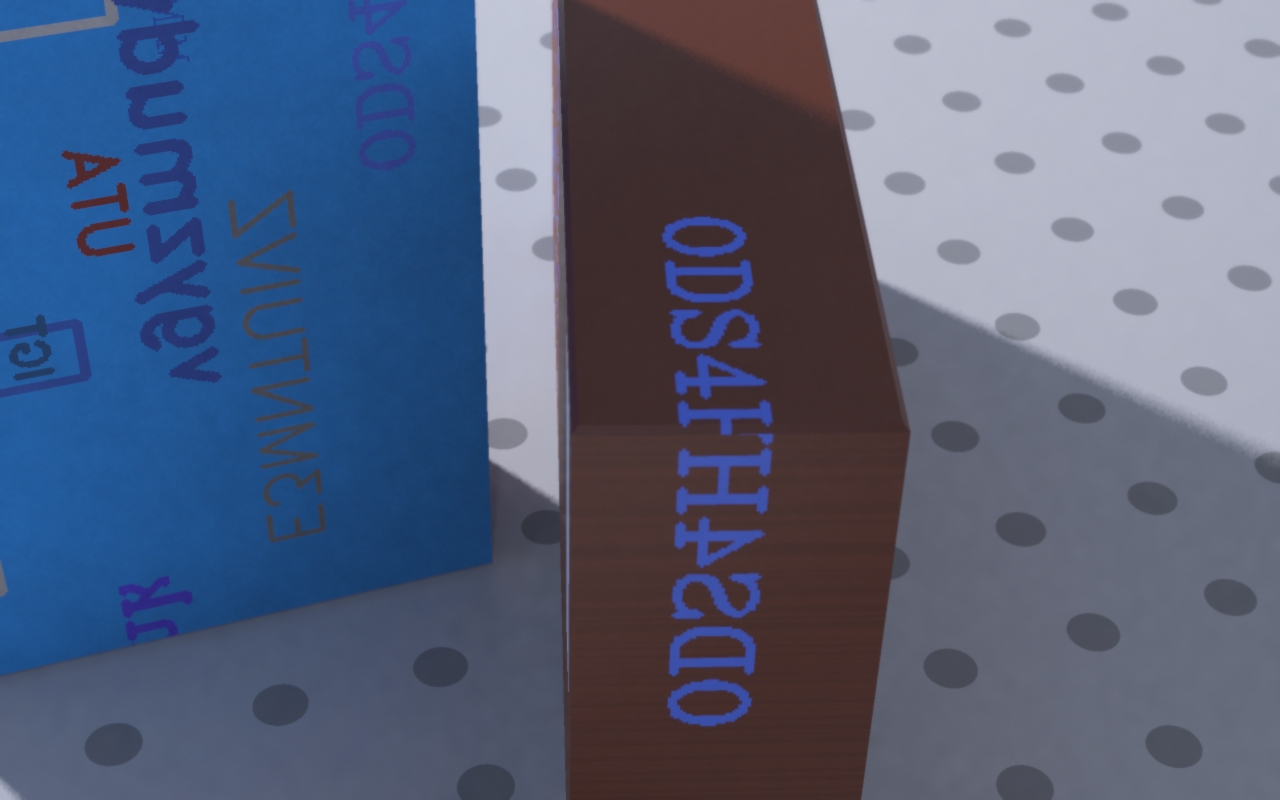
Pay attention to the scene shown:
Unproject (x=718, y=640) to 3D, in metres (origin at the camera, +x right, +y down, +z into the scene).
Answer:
(0.009, 0.028, 0.246)

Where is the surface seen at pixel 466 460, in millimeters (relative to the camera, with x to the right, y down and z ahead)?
(-27, 9, 331)

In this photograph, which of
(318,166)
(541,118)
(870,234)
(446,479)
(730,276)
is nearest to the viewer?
(730,276)

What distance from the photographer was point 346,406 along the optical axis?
0.316 m

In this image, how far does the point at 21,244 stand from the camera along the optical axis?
0.280m

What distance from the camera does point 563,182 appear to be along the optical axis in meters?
0.262

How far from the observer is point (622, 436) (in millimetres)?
226

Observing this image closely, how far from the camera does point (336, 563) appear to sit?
33.5cm

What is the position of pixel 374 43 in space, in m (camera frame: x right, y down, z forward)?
(-0.035, -0.047, 0.280)

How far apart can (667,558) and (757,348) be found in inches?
1.00

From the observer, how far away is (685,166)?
26.4 centimetres

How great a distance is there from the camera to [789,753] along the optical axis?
260 mm

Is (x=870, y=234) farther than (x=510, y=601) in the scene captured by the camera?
Yes

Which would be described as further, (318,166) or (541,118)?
(541,118)

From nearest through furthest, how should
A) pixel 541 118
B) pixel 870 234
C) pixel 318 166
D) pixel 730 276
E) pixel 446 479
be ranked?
pixel 730 276
pixel 318 166
pixel 446 479
pixel 870 234
pixel 541 118

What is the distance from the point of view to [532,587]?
344 mm

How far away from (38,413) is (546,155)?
165mm

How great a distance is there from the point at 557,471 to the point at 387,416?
0.052m

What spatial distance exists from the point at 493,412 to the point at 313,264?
0.274ft

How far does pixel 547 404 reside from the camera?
37.9 centimetres

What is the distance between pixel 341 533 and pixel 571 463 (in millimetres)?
111

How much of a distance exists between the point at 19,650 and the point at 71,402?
0.047 metres
